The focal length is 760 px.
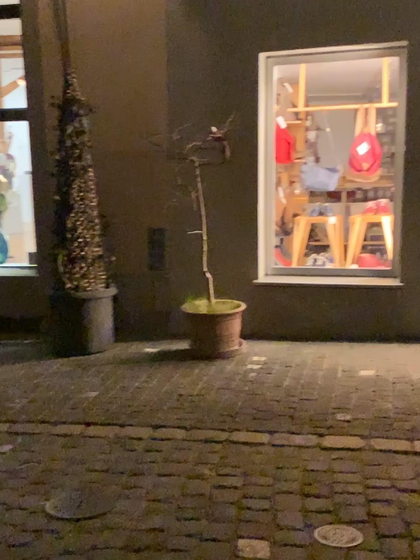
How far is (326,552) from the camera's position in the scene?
113 inches

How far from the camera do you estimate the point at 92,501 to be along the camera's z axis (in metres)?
3.35

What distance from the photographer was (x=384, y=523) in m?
3.10

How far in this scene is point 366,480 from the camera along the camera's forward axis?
11.6 ft

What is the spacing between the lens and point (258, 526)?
3075 mm

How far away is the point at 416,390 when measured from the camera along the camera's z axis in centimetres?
472

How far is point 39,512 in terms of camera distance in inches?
128

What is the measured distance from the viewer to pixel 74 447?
406 cm
